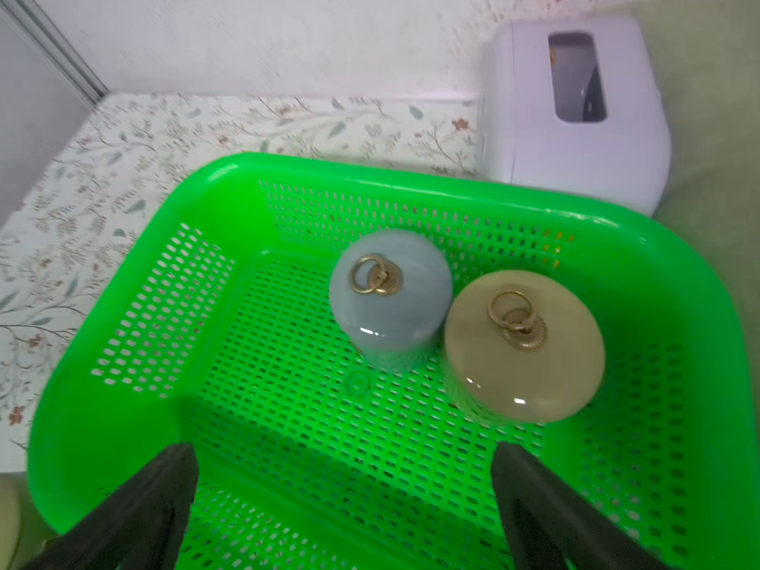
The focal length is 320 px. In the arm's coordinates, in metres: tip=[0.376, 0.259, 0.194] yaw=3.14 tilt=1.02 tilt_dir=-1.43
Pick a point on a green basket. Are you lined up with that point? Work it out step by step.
Green basket: pixel (51, 427)
Spot straight below the gripper: (398, 479)
Error right in the picture ~ -0.214 m
Error up in the picture ~ 0.025 m
Picture right, in the arm's axes = (cos(yaw), sin(yaw)) = (cos(3.14), sin(3.14)) = (-1.000, 0.002)
Picture up, in the arm's axes = (-sin(yaw), cos(yaw)) = (-0.002, -1.000)
Move = error right * picture right + error up * picture up = -0.214 * (-1.000, 0.002) + 0.025 * (-0.002, -1.000) = (0.214, -0.025) m
New position = tip + move = (0.376, 0.259) + (0.214, -0.025) = (0.590, 0.234) m
Length of the move = sqrt(0.214**2 + (-0.025)**2) = 0.215 m
Lined up (within 0.02 m)? 0.215 >= 0.02, so no
